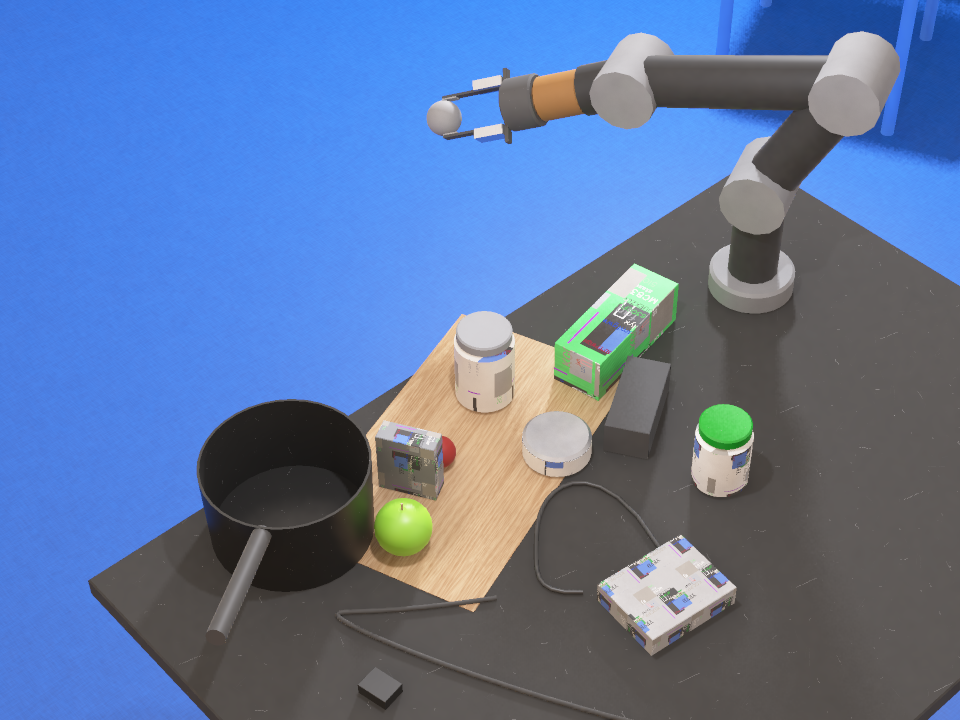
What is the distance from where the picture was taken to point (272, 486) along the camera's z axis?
2.17 m

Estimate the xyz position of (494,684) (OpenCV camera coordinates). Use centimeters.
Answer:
(1.6, 35.5, 196.8)

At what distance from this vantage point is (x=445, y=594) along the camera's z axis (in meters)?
2.06

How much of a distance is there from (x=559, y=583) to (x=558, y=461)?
162 millimetres

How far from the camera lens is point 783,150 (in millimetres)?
2210

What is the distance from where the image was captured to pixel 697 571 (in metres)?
2.04

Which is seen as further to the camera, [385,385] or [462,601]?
[385,385]

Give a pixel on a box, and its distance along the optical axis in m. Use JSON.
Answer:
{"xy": [666, 594], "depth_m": 2.017}

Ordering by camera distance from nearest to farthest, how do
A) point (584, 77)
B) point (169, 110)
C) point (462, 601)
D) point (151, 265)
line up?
point (462, 601) → point (584, 77) → point (151, 265) → point (169, 110)

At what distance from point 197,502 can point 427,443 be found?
1.15 metres

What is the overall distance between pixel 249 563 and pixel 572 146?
6.866 ft

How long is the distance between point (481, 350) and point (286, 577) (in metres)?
0.37

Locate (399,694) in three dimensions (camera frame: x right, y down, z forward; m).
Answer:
(-0.088, 0.365, 1.960)

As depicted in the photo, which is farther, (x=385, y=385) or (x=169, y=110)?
(x=169, y=110)

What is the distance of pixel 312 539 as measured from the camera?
2.00 meters

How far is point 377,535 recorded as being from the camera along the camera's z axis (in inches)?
81.64

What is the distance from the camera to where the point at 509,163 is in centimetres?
382.4

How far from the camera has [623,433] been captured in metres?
2.18
